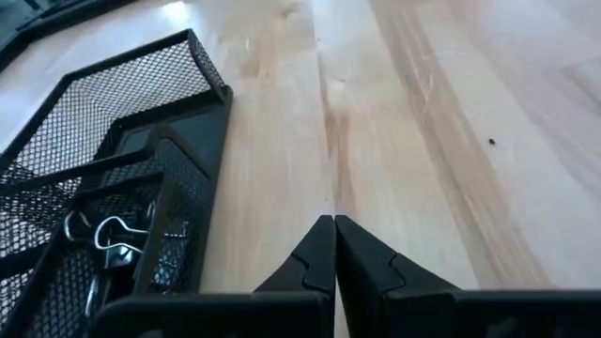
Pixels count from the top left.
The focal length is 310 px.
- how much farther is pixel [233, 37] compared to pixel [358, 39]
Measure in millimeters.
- 67 millimetres.
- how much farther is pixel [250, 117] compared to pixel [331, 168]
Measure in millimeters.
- 46 millimetres.
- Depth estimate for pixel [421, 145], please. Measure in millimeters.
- 146 millimetres.
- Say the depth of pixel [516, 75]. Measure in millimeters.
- 154 millimetres.
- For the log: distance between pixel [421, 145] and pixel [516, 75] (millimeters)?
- 64 millimetres.
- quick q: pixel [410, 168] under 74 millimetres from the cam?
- No.
